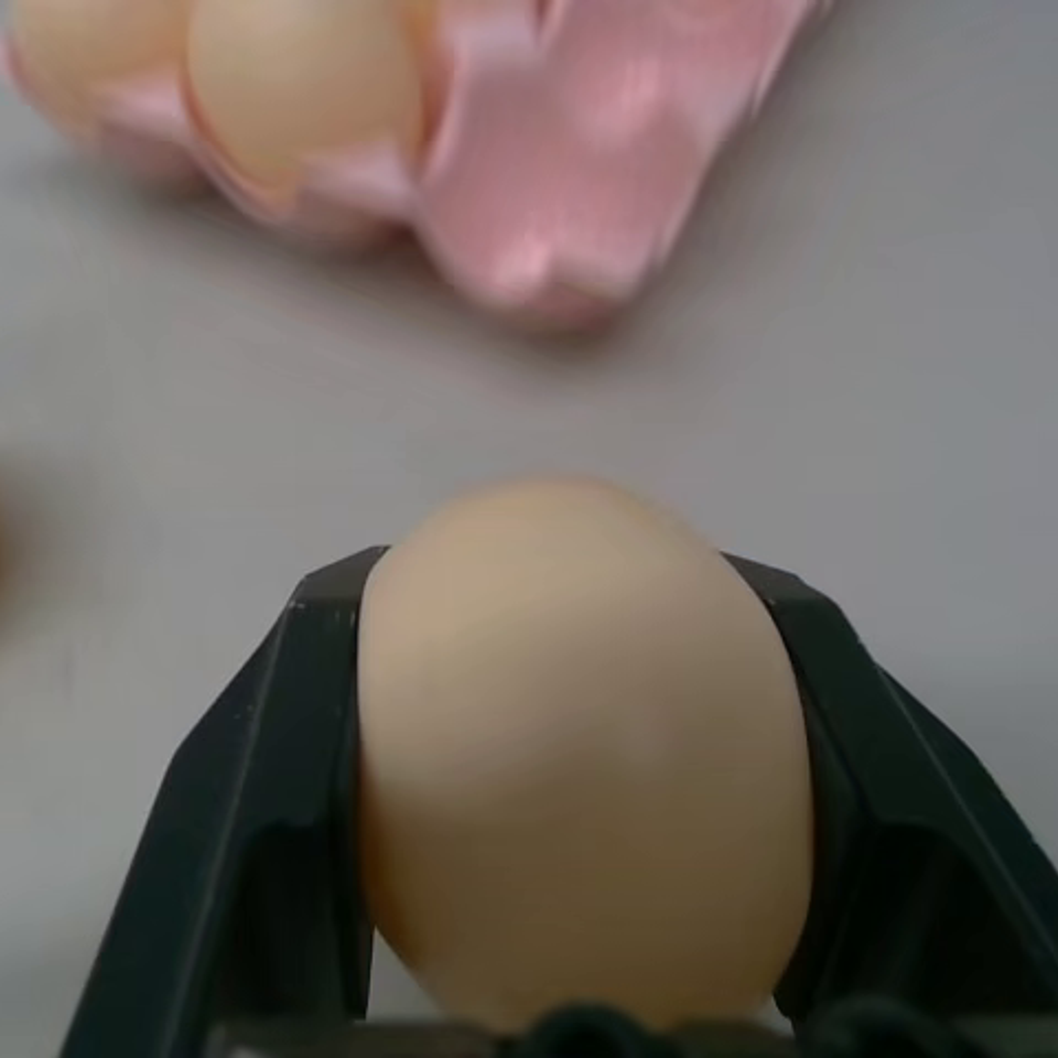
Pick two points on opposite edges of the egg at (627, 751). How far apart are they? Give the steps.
Physical size ≈ 3.3 cm
Endpoints: (362, 759), (805, 746)
Size in pixels = √((805 - 362)² + (759 - 746)²) = 443 px
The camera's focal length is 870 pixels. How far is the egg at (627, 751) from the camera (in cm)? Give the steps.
Depth = focal length · physical size / size in pixels = 870 · 3.3 / 443 = 6.5 cm
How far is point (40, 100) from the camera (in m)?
0.160
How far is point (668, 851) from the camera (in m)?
0.061
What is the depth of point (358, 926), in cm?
6.2
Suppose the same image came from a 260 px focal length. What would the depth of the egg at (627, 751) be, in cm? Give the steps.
Depth = focal length · physical size / size in pixels = 260 · 3.3 / 443 = 1.9 cm
